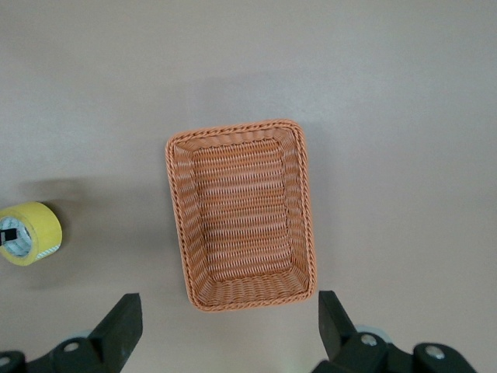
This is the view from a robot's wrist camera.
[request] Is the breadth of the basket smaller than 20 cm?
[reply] no
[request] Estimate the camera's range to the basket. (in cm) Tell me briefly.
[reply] The basket sits about 59.4 cm away.
